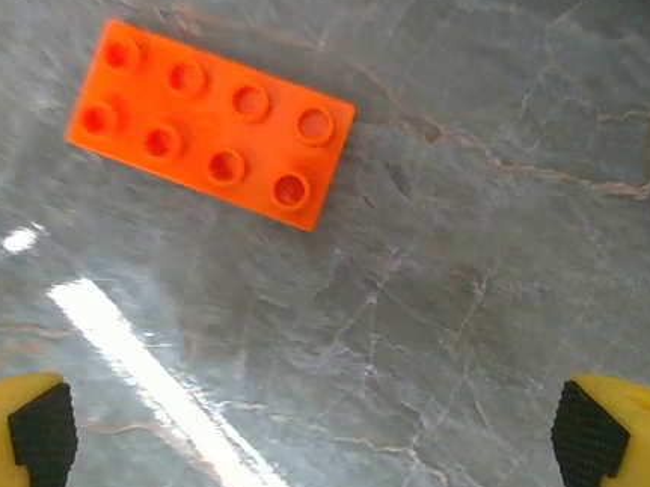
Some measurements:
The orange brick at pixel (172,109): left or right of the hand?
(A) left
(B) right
(A)

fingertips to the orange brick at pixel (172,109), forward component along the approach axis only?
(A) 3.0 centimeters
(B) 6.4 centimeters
(B)

